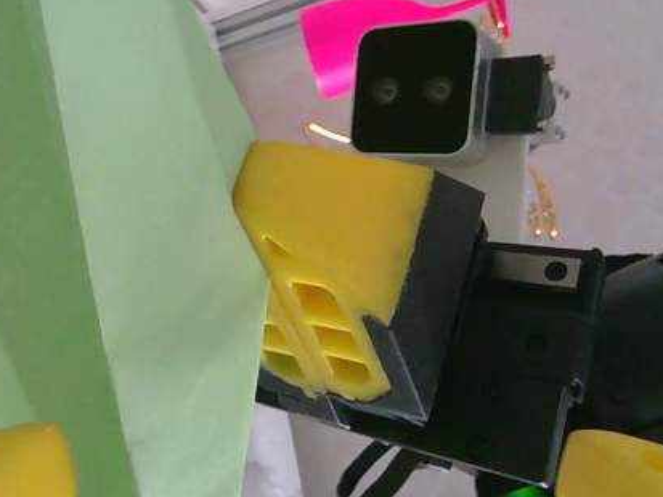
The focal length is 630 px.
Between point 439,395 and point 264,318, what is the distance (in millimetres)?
58

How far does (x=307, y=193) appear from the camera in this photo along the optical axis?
119mm

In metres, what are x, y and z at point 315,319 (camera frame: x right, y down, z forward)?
(-0.003, 0.015, 0.130)

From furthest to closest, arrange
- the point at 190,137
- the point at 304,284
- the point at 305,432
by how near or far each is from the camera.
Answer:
the point at 305,432 > the point at 304,284 > the point at 190,137

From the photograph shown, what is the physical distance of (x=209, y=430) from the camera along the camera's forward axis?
0.405 feet

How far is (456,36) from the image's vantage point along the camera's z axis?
193 mm

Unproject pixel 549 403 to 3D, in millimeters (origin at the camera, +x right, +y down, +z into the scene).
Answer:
(52, 37, 150)

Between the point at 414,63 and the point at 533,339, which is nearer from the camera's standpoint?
the point at 533,339

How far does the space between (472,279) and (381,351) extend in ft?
0.18

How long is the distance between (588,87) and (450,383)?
64.4cm

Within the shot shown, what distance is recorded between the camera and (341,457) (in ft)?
2.35

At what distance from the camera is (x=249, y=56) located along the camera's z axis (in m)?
0.82

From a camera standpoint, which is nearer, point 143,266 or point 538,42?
point 143,266

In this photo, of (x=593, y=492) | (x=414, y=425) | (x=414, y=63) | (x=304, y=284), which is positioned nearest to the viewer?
(x=593, y=492)

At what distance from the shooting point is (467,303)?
0.556 feet

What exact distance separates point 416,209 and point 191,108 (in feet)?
0.15

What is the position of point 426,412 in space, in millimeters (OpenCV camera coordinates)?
(21, 36, 139)

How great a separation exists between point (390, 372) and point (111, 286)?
6.1 centimetres

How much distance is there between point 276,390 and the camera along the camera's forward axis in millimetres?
162

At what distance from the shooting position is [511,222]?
20.2 centimetres

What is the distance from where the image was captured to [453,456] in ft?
0.50

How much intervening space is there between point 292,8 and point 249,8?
0.184 ft
